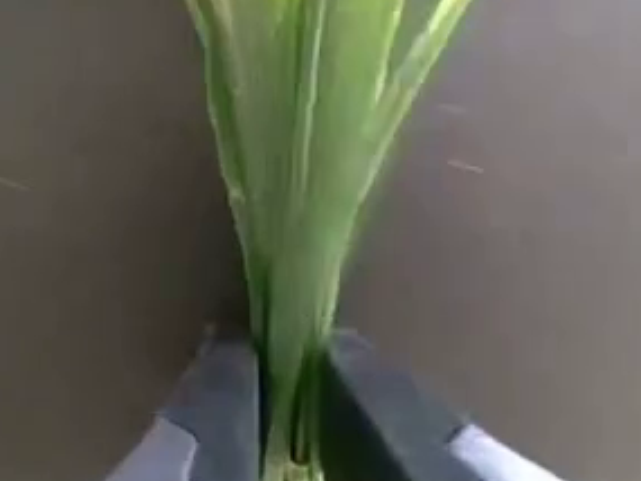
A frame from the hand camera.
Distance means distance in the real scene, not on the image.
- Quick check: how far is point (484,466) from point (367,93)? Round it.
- Approximately 5 centimeters
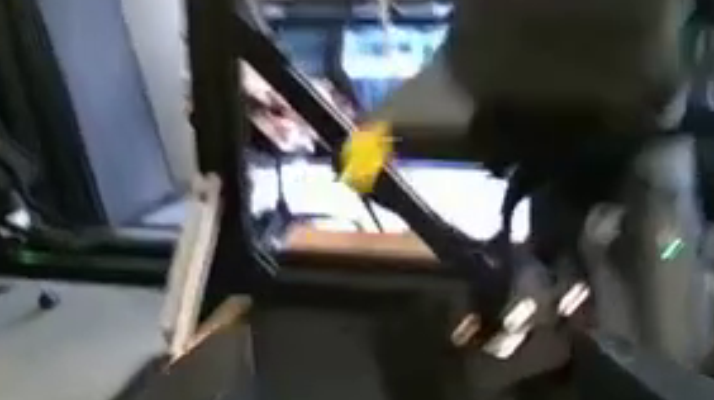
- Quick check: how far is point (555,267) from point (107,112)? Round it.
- Approximately 328 centimeters
